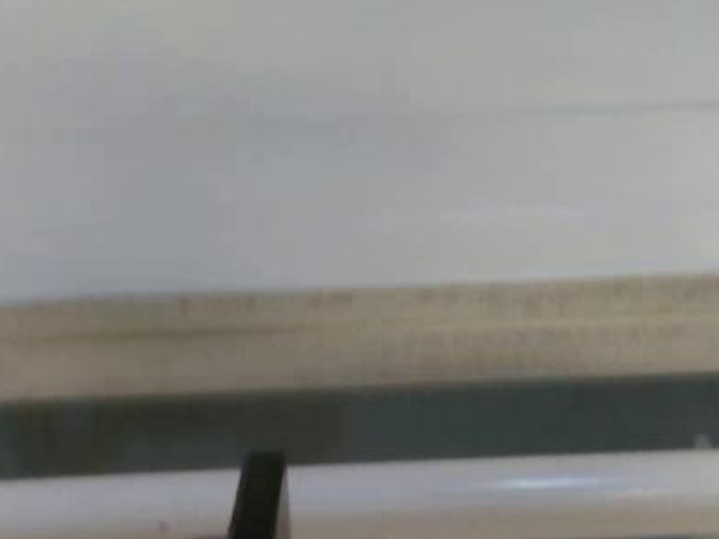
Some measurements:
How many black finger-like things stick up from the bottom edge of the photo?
Just one

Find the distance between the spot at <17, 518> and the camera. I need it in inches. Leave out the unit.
10.2

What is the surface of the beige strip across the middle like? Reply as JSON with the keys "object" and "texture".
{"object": "beige strip", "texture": "mottled, with faint darker specks"}

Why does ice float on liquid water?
Ice floats because it is less dense than liquid water.

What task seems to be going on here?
Unclear from this blurry close-up

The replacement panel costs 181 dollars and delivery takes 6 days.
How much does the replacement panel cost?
The replacement panel costs 181 dollars.

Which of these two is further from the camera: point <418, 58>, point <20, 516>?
point <418, 58>

